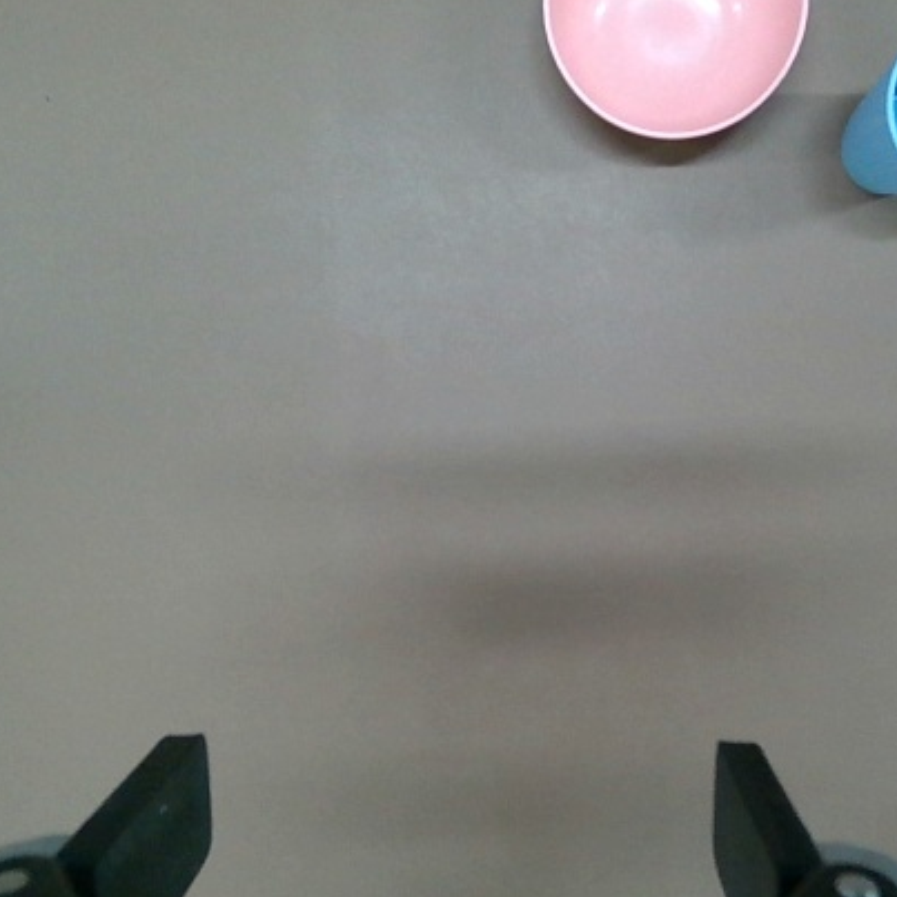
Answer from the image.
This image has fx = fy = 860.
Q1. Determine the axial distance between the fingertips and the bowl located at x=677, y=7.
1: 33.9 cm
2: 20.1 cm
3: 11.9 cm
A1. 1: 33.9 cm

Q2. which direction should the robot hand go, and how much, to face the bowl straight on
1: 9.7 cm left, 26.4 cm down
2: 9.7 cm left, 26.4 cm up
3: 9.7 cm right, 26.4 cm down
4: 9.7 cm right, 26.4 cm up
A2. 4: 9.7 cm right, 26.4 cm up

